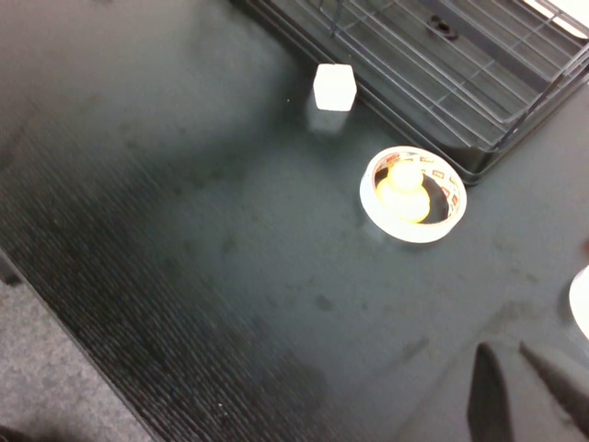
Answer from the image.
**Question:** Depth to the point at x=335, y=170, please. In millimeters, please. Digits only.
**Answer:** 529

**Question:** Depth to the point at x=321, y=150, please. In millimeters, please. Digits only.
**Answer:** 538

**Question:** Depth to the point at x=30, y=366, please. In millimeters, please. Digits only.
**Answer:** 1102

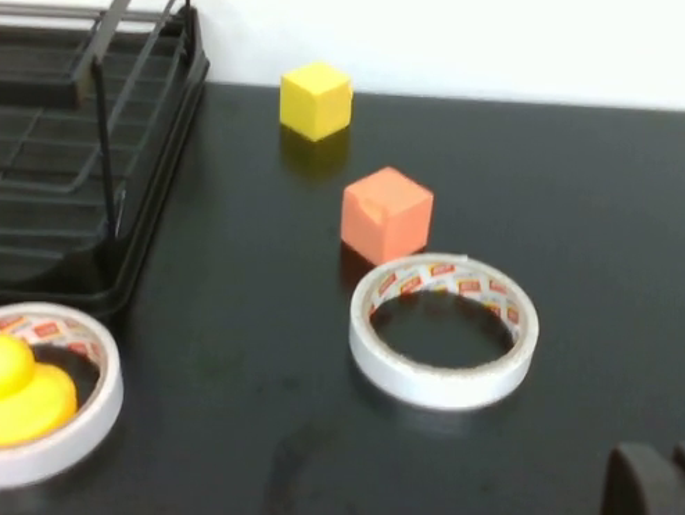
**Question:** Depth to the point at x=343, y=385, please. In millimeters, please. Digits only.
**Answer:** 437

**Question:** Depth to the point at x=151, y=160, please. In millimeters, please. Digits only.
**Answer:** 537

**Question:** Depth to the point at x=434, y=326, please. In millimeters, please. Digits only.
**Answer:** 482

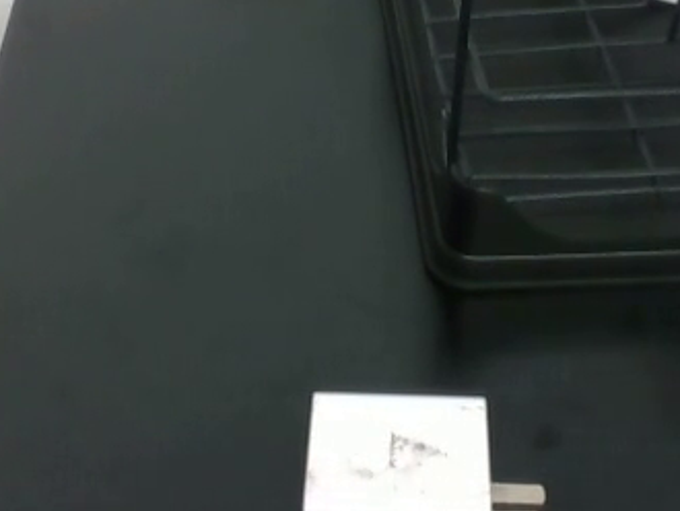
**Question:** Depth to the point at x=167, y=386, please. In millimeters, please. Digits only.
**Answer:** 440

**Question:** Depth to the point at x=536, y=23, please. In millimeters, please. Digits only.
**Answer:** 601

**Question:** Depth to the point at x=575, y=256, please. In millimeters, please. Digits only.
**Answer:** 466

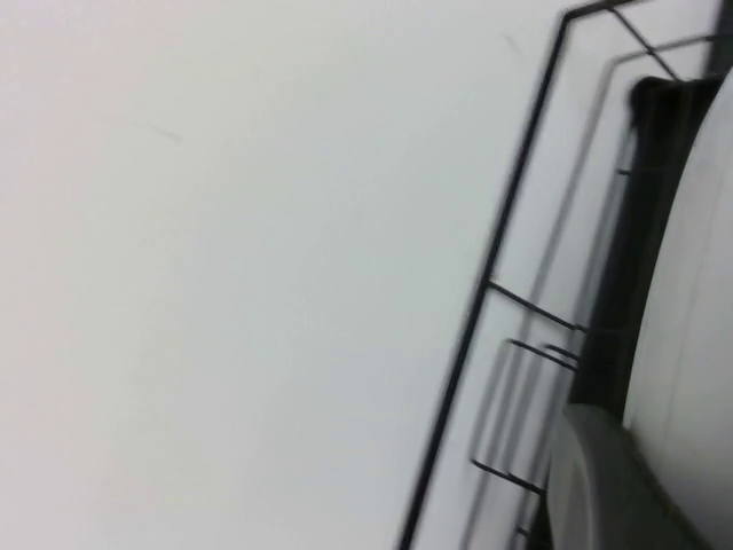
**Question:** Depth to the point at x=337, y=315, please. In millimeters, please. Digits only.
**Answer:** 434

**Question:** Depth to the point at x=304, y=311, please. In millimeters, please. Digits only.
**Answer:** 420

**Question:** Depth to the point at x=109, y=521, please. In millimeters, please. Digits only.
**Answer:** 355

